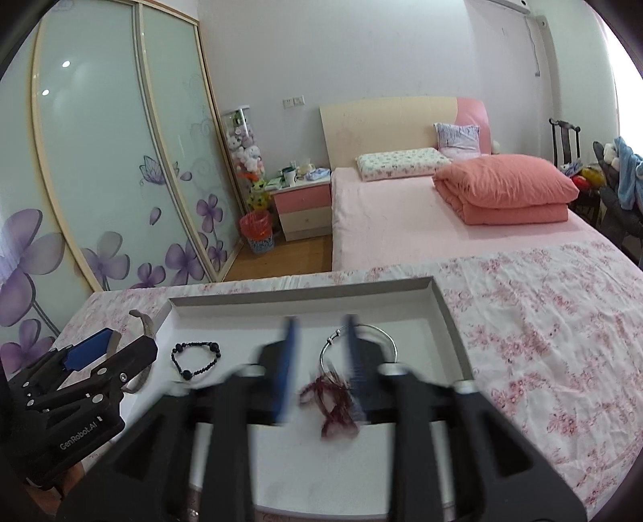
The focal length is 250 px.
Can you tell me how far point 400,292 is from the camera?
0.806 feet

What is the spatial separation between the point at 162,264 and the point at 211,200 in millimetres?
713

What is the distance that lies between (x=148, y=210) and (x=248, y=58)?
153.5 centimetres

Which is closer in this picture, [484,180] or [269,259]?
[484,180]

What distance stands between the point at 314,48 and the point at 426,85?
0.984 metres

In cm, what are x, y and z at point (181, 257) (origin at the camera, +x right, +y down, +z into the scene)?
(-85.6, -2.0, 135.6)

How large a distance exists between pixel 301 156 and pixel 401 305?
2.008 meters

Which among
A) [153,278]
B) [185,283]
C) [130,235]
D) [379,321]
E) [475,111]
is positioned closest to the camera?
[379,321]

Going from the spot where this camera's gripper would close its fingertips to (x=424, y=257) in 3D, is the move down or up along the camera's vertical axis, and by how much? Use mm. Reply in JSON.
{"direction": "up", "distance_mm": 49}

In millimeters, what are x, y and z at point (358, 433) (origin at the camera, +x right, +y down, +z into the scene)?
(28, 129, 151)

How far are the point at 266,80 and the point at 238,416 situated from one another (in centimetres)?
225.3

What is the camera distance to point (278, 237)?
2.120m

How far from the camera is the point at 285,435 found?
15.7cm

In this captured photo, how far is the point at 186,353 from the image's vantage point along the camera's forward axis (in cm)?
24.4

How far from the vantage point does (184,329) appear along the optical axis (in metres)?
0.280

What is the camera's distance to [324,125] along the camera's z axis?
1.789m

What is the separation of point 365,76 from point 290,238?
152.2cm

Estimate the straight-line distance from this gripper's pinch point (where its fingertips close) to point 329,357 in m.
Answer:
0.102

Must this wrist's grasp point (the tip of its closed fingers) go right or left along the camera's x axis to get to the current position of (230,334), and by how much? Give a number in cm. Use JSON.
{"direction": "left", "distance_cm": 10.4}

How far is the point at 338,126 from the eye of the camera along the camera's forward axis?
178.5 cm

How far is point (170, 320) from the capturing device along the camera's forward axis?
11.06 inches

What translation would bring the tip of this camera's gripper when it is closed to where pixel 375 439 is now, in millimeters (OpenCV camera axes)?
(38, 94, 15)

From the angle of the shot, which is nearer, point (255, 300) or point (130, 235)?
point (255, 300)

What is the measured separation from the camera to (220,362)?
0.229 metres

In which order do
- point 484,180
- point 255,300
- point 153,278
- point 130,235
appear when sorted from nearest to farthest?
1. point 255,300
2. point 484,180
3. point 130,235
4. point 153,278

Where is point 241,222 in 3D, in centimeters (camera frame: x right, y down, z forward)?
(-64.5, -31.2, 192.0)

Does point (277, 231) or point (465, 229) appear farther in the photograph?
point (277, 231)
